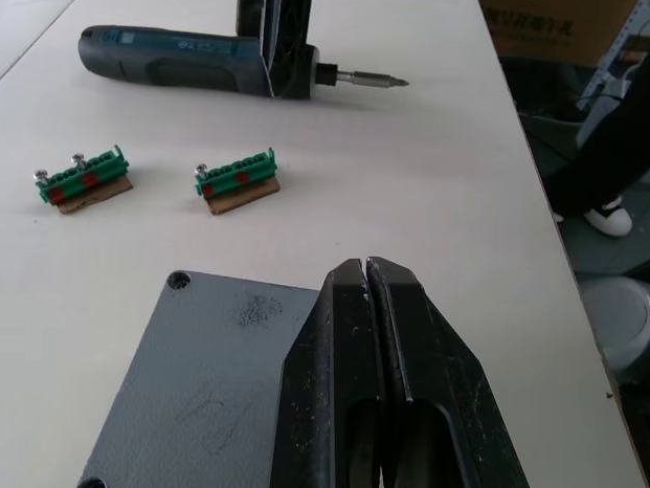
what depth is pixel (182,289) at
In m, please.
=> 0.145m from the camera.
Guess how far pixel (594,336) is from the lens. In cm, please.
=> About 20.4cm.
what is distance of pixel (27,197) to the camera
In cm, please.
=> Its depth is about 23.8cm.
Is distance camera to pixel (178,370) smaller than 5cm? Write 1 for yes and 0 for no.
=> 0
